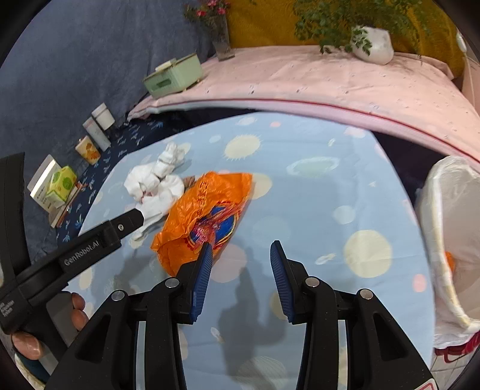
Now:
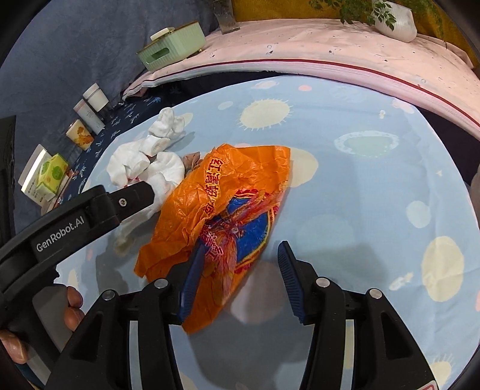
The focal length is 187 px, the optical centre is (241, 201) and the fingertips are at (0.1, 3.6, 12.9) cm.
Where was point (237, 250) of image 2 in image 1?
[215, 237]
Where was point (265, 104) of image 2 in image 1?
[244, 139]
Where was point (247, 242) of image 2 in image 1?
[221, 232]
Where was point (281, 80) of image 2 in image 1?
[259, 117]
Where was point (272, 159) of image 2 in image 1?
[240, 181]
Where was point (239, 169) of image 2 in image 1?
[219, 188]
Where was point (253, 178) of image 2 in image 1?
[228, 193]
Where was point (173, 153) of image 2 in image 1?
[177, 176]
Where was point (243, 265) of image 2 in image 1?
[217, 245]
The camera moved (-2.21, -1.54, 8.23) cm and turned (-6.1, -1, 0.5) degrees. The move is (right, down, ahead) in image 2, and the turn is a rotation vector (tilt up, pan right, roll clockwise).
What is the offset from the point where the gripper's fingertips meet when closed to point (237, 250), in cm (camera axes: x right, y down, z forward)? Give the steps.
Match in image 1: (215, 237)
Lens distortion: small
Corrected for the turn = (215, 237) rotated by (6.1, 1, -0.5) degrees = (219, 217)
Parallax in y = 217 - 250 = -33 px
Pixels from centre = 217 - 201 = 16 px
Depth = (focal length * move down - pixels from centre * move ahead) / parallax = (187 * (-1.54) - 16 * 8.23) / (-33) = (-287.98 - 131.68) / (-33) = -419.66 / (-33) = 12.7 cm
Right of the camera = (x - centre x) * depth / focal length = (237 - 241) * 12.7 / 187 = -0.3 cm
Down from the camera = (y - centre y) * depth / focal length = (250 - 201) * 12.7 / 187 = 3.3 cm
Offset = (right, down, depth) - fingertips = (-0.3, 3.3, 12.7) - (0.1, 3.6, 12.9) = (-0.4, -0.3, -0.2) cm
If I closed now, would that point be between the fingertips? yes
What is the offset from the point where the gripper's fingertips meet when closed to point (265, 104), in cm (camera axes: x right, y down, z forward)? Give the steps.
Match in image 1: (244, 139)
Lens distortion: too large to triangulate
Depth by eye ≈ 21.4 cm
Right of the camera ≈ 3.1 cm
Down from the camera ≈ -12.4 cm
Offset = (right, down, depth) - fingertips = (3.1, -12.4, 21.4) - (0.1, 3.6, 12.9) = (3.0, -16.0, 8.5) cm
If I closed now, would that point be between the fingertips? no
